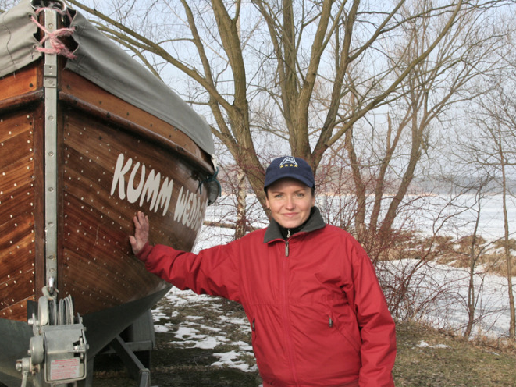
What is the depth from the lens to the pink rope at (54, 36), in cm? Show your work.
Opposite edges: (51, 7), (51, 54)
Physical size across the line of sight ~ 18.4 cm
Size in pixels = 54 - 7 = 47 px
Focal length ~ 490 px
Depth = focal length * physical size / size in pixels = 490 * 18.4 / 47 = 191.8 cm
